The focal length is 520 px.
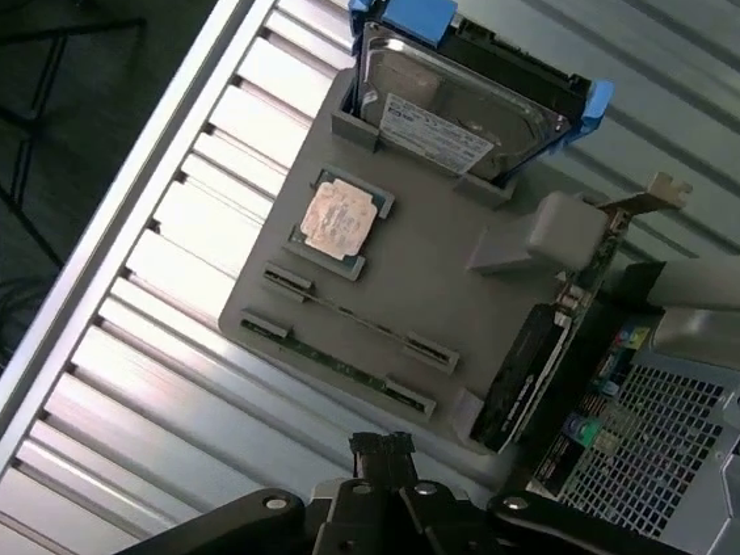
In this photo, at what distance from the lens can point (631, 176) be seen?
0.38 m

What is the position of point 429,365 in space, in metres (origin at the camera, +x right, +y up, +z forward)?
(0.039, -0.058, 0.342)

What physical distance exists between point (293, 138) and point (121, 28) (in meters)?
1.02

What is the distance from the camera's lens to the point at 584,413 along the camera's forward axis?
0.34m

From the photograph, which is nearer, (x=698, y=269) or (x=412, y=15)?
(x=412, y=15)

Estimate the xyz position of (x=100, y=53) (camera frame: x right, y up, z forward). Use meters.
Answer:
(-0.602, 0.501, 1.137)

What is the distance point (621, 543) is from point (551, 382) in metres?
0.30

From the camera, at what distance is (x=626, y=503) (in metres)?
0.26

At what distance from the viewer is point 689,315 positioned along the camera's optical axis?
302 millimetres

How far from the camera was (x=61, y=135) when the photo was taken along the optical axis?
3.709 feet

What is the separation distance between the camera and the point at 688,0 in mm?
388

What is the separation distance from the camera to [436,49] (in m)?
0.22

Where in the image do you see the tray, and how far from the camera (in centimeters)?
[432, 274], 36.2 centimeters

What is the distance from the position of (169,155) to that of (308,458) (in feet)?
0.78

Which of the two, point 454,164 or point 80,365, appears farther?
point 80,365

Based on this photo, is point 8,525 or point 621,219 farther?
point 8,525

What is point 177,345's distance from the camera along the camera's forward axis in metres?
0.36

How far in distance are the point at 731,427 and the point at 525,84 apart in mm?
176
